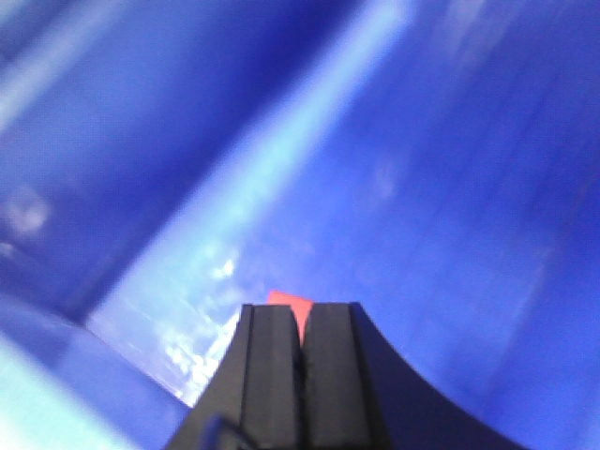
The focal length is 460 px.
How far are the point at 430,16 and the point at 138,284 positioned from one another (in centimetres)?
38.9

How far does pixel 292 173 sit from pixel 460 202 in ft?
0.491

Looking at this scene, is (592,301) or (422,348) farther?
(422,348)

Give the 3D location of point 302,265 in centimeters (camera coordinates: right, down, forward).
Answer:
(0.2, 4.7, 38.5)

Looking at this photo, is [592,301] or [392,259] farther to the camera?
[392,259]

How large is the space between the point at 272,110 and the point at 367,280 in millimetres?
197

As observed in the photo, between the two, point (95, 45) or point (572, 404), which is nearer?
point (572, 404)

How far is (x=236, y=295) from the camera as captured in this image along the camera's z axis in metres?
0.377

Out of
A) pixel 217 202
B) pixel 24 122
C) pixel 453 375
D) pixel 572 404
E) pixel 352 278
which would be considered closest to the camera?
pixel 572 404

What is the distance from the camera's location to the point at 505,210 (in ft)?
1.292

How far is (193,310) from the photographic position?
0.374 m

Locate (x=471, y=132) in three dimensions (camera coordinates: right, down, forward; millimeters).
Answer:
(159, -72, 431)

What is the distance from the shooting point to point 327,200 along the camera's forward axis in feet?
1.352

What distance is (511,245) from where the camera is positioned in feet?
1.244

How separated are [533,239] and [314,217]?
0.180 meters

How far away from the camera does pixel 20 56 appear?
340 mm

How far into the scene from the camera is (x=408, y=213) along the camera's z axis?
399 millimetres

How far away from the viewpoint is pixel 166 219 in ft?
1.351

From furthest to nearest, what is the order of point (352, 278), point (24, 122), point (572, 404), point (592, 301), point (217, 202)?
point (217, 202) → point (352, 278) → point (592, 301) → point (24, 122) → point (572, 404)

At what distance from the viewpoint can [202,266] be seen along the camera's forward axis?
39.1cm

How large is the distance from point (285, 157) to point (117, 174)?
14.9cm

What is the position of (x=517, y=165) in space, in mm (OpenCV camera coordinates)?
(192, -39, 412)

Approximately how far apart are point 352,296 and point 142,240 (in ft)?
0.611
